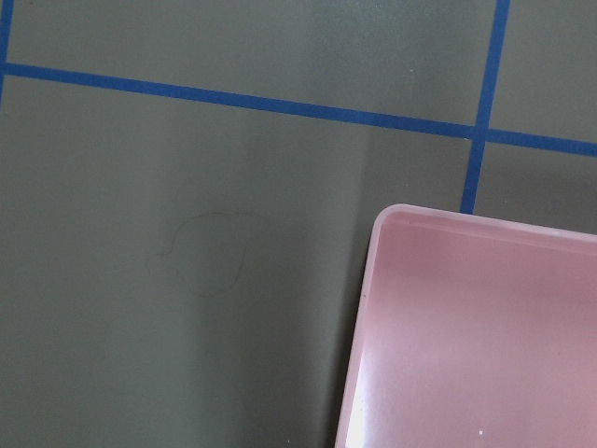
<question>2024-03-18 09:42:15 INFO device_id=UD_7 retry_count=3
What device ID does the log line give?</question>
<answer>The device ID in the log line is UD_7.</answer>
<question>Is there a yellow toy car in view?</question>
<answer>No, there isn't one.</answer>
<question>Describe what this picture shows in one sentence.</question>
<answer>A pink tray or bin with a rounded corner sits on a grey surface marked with blue lines.</answer>
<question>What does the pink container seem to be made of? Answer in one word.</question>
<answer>Plastic</answer>
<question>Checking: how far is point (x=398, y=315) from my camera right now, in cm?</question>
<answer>About 34.0 centimetres.</answer>
